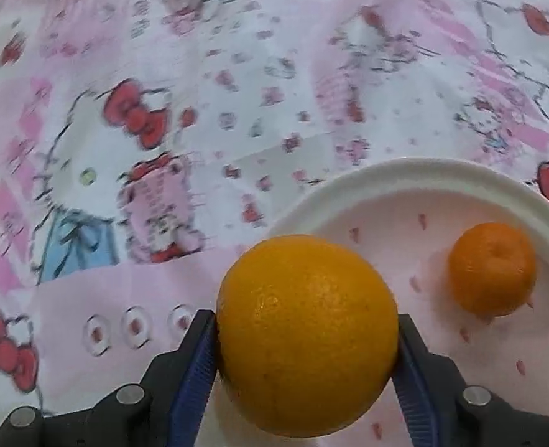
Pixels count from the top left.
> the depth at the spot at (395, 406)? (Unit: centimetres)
roughly 15.6 centimetres
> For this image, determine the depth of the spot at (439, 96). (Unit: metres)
roughly 0.209 metres
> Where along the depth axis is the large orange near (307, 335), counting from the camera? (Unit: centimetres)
roughly 8.8 centimetres
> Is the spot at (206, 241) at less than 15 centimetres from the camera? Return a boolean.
false
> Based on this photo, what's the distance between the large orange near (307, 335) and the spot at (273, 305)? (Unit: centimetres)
roughly 1.1 centimetres
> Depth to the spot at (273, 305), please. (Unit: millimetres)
roughly 92 millimetres
